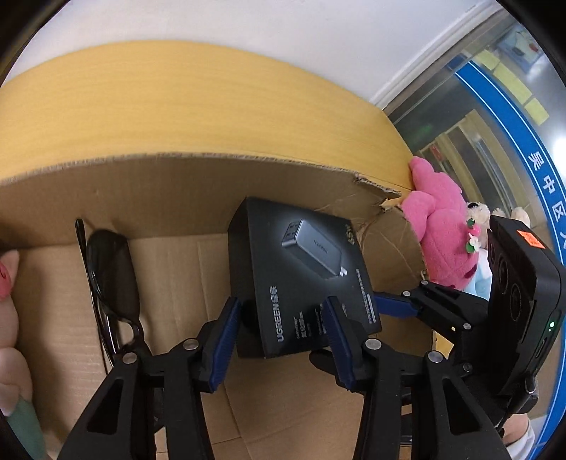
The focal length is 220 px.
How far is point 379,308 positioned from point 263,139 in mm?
246

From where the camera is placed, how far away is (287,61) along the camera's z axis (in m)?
0.437

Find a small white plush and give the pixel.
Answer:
(478, 212)

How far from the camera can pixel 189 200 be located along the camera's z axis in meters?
0.136

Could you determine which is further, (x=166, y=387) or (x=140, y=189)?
(x=140, y=189)

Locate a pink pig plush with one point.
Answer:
(7, 318)

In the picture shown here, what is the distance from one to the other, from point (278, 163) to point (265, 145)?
15.1 centimetres

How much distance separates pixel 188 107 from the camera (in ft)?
0.755

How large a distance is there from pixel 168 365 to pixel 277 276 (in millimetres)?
88

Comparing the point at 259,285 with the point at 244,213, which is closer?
the point at 259,285

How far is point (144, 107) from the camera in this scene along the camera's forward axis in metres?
0.198

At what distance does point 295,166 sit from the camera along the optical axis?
141mm

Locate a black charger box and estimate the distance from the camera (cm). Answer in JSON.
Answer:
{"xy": [301, 280], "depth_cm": 14.7}

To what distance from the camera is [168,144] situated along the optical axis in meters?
0.197

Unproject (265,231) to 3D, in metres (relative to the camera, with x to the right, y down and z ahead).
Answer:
(-0.012, -0.009, 0.148)

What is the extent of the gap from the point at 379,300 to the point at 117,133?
32.9cm

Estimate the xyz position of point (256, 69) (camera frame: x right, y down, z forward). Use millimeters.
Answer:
(-57, -378, 351)

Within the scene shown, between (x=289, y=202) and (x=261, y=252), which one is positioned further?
(x=289, y=202)

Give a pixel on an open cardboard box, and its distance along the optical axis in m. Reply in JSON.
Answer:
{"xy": [177, 188], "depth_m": 0.122}

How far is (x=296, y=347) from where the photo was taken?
12.3 cm

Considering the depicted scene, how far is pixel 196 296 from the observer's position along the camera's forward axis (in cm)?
15.6
